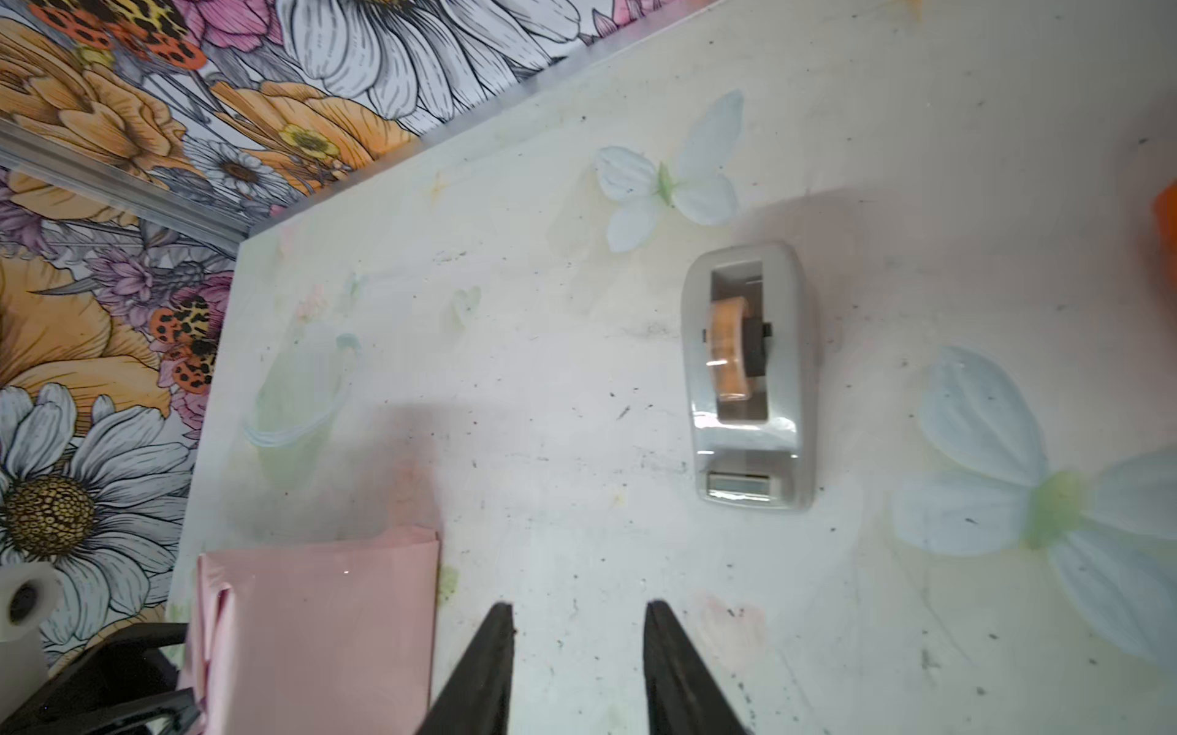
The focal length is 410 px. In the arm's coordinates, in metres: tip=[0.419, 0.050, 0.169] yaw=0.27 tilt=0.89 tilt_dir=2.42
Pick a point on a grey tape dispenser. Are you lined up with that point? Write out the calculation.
Grey tape dispenser: pixel (748, 375)
Going straight down, the gripper lands at: (731, 552)
Offset right in the image: about 0.025 m
Offset up in the image: about 0.075 m
Image right, in the arm's axes = (cos(yaw), sin(yaw)) = (cos(0.27), sin(0.27)) = (0.964, 0.267)
Image up, in the arm's axes = (-sin(yaw), cos(yaw)) = (-0.267, 0.964)
Move = offset right * image right + offset up * image up = 0.025 * (0.964, 0.267) + 0.075 * (-0.267, 0.964) = (0.004, 0.079) m
Goal = tip + move = (0.419, 0.050) + (0.004, 0.079) = (0.423, 0.129) m
Distance to move = sqrt(0.004^2 + 0.079^2) = 0.079 m
Lined up (within 0.02 m)? 0.079 >= 0.02, so no
